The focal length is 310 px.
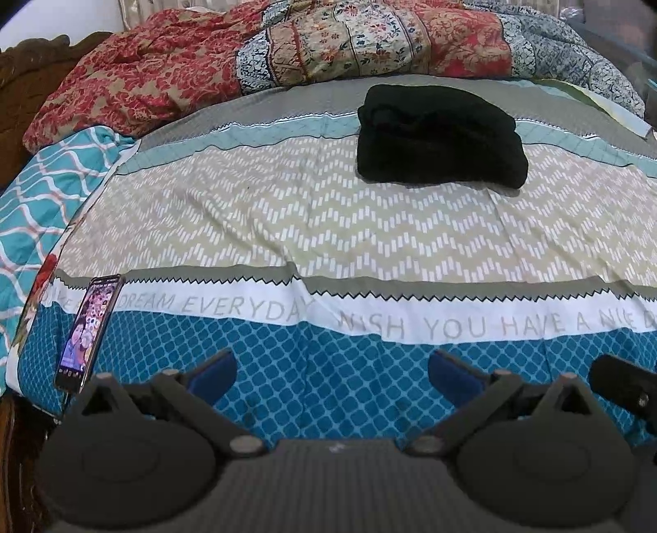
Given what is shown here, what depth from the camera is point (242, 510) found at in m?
0.039

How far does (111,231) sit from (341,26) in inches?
25.21

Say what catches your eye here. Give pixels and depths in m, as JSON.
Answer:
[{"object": "folded black fabric pants", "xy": [439, 140], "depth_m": 0.310}]

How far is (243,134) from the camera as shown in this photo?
0.485 meters

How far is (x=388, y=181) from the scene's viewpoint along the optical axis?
1.168 ft

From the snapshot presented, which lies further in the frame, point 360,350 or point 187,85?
point 187,85

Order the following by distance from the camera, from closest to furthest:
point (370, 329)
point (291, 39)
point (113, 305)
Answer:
point (370, 329), point (113, 305), point (291, 39)

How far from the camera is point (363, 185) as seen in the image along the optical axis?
353 millimetres

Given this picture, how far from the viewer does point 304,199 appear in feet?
1.129

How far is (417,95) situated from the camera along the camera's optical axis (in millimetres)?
342

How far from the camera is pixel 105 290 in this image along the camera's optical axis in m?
0.309

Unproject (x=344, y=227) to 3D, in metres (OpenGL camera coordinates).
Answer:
(0.008, 0.056, -0.314)

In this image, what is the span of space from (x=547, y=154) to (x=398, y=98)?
249 mm

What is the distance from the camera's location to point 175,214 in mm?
365

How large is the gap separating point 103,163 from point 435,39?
81.0cm

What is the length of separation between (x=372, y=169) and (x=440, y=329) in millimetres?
208

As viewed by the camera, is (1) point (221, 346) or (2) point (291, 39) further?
(2) point (291, 39)

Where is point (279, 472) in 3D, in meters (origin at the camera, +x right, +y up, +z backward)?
(-0.011, -0.037, -0.050)
